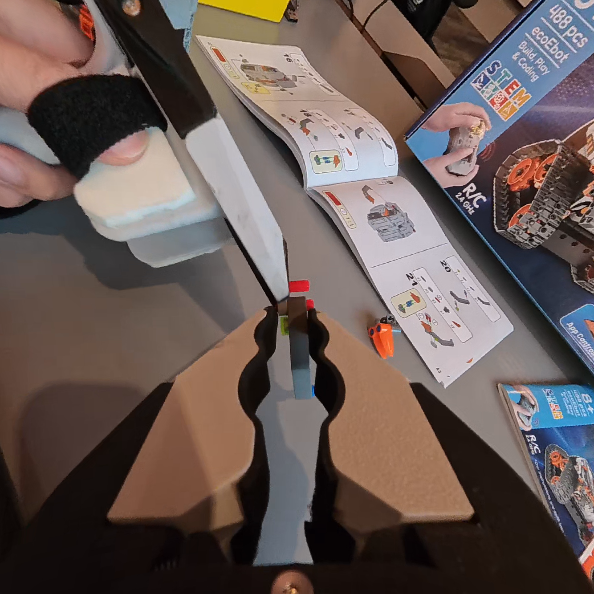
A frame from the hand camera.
Operator: Tell me if the point at (205, 135) is beyond 4 in from the camera.
Robot: Yep.
Operator: Report the depth value at the kit box at pixel (587, 148). [inches] Digits only.
Robot: 11.8
Operator: Depth estimate for the flat grey beam at pixel (300, 360), please. [inches] Digits only.
Robot: 5.7
Operator: What's the camera depth reading for the red pin at pixel (299, 285), in inches? Digits only.
Robot: 5.9
Operator: For this image, determine the depth of the open instruction booklet at pixel (356, 194). [inches] Digits only.
Robot: 12.2
Operator: Range to the point at (26, 395), in inches? Digits only.
Robot: 5.7
Operator: Please tell me the depth of the point at (2, 463) as seen from the camera. [inches] Digits only.
Robot: 5.0
Operator: Which has the larger depth value, the point at (103, 223) or the point at (448, 246)?
Robot: point at (448, 246)
